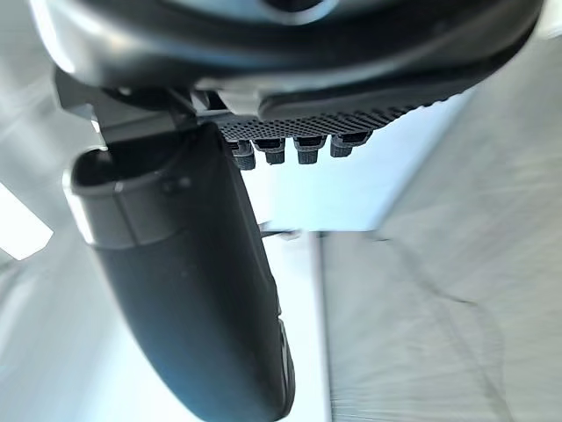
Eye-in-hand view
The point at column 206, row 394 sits 2.9 inches from the camera.
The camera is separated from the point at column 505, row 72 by 32.6 inches.
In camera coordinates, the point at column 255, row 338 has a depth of 2.9 inches.
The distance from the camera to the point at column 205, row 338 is 2.6 inches.
